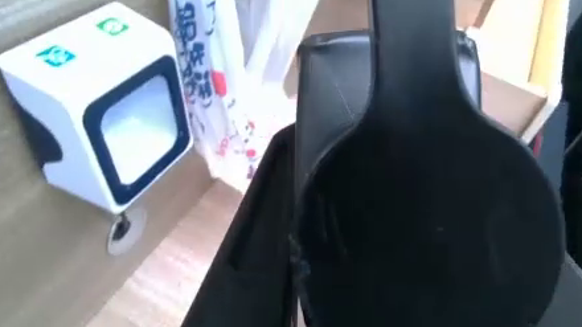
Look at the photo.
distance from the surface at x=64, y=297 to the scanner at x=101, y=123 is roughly 27.4 cm
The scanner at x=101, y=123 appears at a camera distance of 29.5 cm.
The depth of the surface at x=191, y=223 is 57.1 cm.
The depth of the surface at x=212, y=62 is 39.3 cm.
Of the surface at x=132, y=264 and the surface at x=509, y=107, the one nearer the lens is the surface at x=132, y=264.
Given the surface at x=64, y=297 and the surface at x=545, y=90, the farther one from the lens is the surface at x=545, y=90.
